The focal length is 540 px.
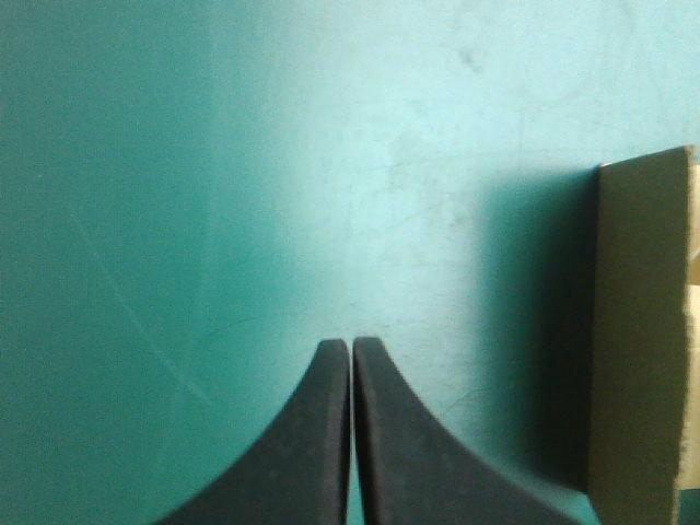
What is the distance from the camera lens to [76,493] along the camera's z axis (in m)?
0.254

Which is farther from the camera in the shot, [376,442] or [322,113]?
[322,113]

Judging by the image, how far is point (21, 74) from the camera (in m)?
0.241

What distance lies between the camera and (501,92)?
274 mm

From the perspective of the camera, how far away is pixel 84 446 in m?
0.254

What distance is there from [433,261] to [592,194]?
0.092m

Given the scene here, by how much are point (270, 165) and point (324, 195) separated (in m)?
0.029

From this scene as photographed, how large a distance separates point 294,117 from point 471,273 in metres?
0.119

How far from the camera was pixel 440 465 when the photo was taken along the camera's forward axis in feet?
0.231

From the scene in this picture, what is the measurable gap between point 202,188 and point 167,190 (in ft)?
0.052

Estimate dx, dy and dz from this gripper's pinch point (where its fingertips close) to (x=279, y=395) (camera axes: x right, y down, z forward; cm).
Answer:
(-3.4, 4.7, 14.6)

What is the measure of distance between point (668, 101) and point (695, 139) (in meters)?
0.025

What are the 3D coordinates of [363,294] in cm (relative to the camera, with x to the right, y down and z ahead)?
(0.9, 3.0, 26.9)

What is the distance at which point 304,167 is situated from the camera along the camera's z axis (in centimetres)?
26.2

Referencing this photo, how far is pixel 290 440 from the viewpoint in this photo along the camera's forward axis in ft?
0.255

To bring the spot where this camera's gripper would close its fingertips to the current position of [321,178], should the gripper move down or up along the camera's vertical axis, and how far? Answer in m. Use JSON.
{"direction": "up", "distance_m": 0.059}

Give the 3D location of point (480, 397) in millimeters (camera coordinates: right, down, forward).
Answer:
(70, 84, 281)

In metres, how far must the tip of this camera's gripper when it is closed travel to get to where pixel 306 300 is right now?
0.147

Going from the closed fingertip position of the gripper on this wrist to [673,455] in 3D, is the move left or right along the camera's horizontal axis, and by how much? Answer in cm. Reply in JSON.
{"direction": "right", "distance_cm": 12.9}

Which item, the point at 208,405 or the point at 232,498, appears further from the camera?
the point at 208,405

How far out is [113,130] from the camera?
24.8 centimetres

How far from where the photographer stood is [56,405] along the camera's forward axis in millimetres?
251

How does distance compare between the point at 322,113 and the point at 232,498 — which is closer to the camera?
the point at 232,498

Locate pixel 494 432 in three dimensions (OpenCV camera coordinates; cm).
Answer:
(7.8, 10.3, 28.3)

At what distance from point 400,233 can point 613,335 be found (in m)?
0.116
